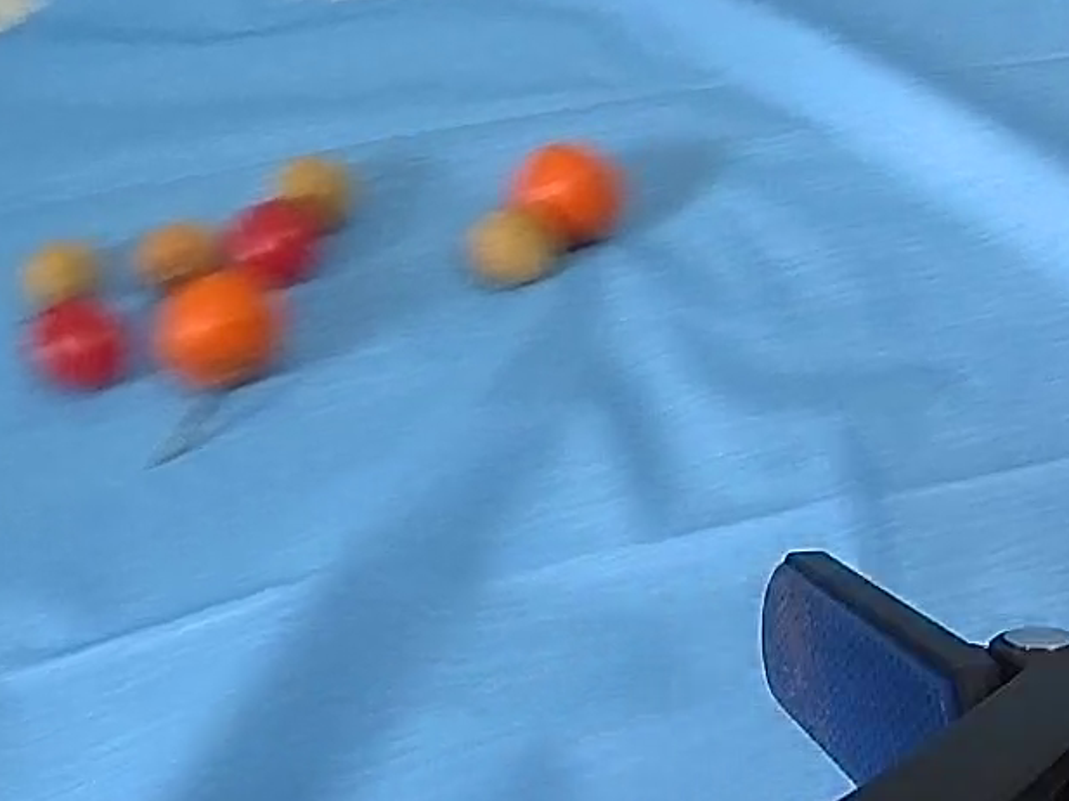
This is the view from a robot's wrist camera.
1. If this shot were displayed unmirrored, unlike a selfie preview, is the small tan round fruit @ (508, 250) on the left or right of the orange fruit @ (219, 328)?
Right
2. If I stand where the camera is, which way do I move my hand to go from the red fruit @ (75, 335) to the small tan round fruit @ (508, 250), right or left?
Right
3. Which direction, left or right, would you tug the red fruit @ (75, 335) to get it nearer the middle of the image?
Right
